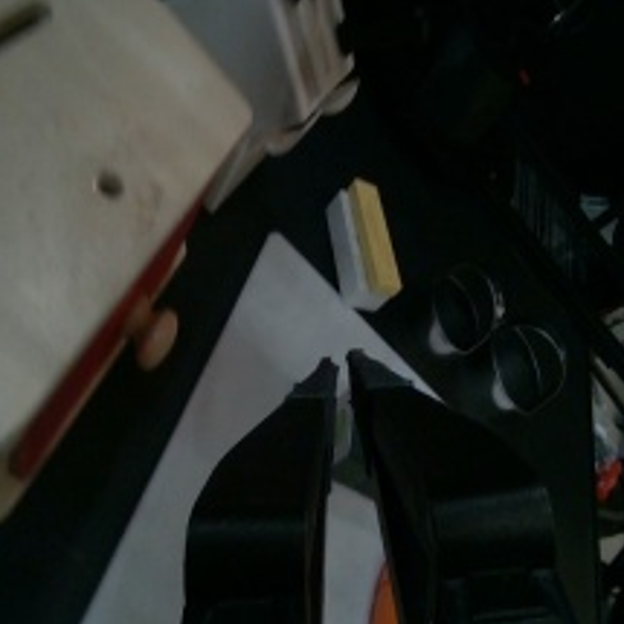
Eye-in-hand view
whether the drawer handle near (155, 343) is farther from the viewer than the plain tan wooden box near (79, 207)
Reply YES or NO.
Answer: YES.
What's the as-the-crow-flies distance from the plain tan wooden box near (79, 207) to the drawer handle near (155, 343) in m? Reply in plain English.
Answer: The drawer handle near (155, 343) lies at a distance from the plain tan wooden box near (79, 207) of about 0.065 m.
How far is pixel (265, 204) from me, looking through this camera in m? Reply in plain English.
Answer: Along the camera's viewing axis, pixel (265, 204) is 0.356 m out.
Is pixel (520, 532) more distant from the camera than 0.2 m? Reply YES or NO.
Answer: NO.
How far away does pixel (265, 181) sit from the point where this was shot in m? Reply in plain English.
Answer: From the lens, pixel (265, 181) is about 0.363 m away.
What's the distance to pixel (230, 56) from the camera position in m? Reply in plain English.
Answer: The distance between the lens and pixel (230, 56) is 0.245 m.
